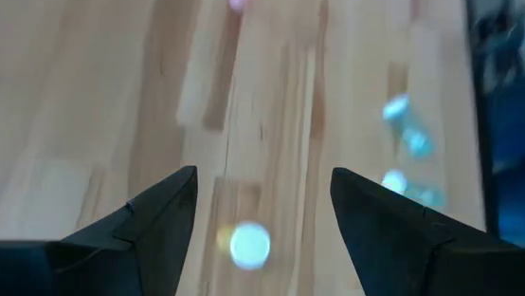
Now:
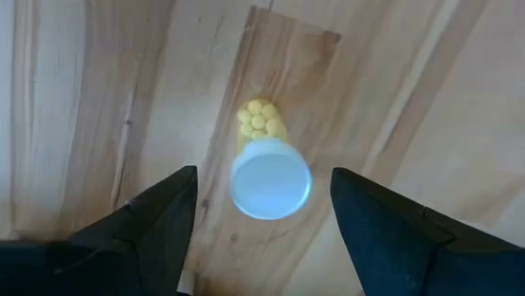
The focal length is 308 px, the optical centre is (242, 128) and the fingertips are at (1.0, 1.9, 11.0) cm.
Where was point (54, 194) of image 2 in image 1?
out of view
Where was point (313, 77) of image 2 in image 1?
[253, 210]
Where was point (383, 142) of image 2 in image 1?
[300, 237]
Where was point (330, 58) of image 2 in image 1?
[259, 198]
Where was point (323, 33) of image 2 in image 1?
[253, 186]
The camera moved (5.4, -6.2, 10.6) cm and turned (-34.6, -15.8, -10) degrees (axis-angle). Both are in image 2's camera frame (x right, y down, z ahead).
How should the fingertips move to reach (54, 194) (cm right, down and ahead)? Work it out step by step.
Match in image 1: out of view, so can't triangulate
Depth by eye ≈ 19.0 cm
Right of the camera = (x - centre x) × depth / focal length = (54 - 242) × 19.0 / 308 = -11.6 cm
Down from the camera = (y - centre y) × depth / focal length = (194 - 128) × 19.0 / 308 = 4.1 cm
Offset = (right, down, depth) - fingertips = (-11.6, 4.1, 19.0) - (1.0, 1.9, 11.0) = (-12.6, 2.2, 8.0) cm
If I closed now, would that point be between the fingertips? no
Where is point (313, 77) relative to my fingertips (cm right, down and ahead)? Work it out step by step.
Match in image 1: (253, 210)
Lens distortion: small
With the camera's turn undone = (253, 210) rotated by (34.6, 15.8, 10) degrees = (347, 26)
Parallax in y = 26 - 77 = -51 px
Pixels from centre = 26 - 128 = -102 px
Depth = (focal length × move down - pixels from centre × move ahead) / parallax = (308 × (-6.2) - (-102) × 10.6) / (-51) = (-1909.6 - (-1081.2)) / (-51) = -828.4 / (-51) = 16.2 cm
Right of the camera = (x - centre x) × depth / focal length = (313 - 242) × 16.2 / 308 = 3.7 cm
Down from the camera = (y - centre y) × depth / focal length = (77 - 128) × 16.2 / 308 = -2.7 cm
Offset = (right, down, depth) - fingertips = (3.7, -2.7, 16.2) - (1.0, 1.9, 11.0) = (2.7, -4.6, 5.2) cm
If I closed now, would that point be between the fingertips? no
